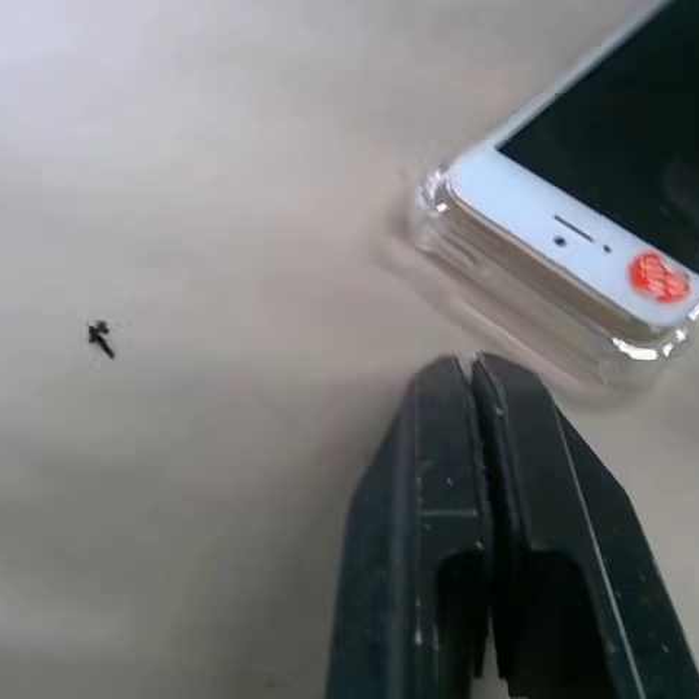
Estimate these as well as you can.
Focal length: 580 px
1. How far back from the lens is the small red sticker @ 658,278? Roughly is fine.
4 inches.
